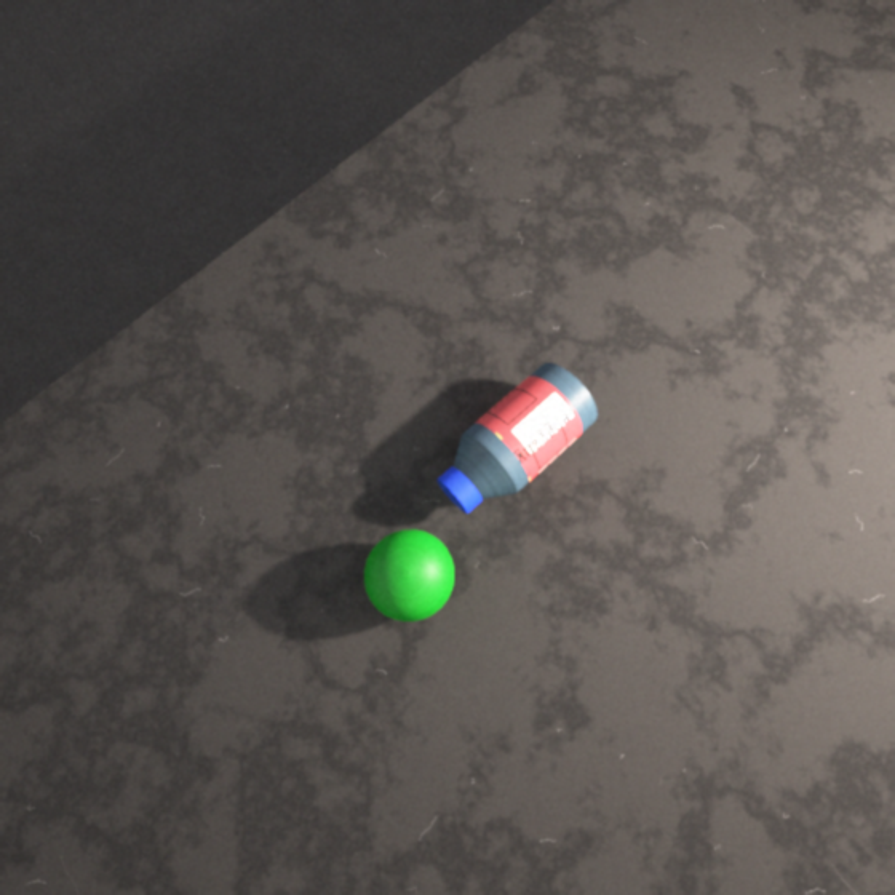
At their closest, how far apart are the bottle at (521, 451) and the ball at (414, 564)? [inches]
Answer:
1.0
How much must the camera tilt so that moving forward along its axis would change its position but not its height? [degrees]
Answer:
74
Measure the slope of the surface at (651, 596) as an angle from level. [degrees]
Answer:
0
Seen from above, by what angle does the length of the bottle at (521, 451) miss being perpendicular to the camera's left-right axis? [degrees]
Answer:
48
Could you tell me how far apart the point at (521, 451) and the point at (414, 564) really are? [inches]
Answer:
3.8
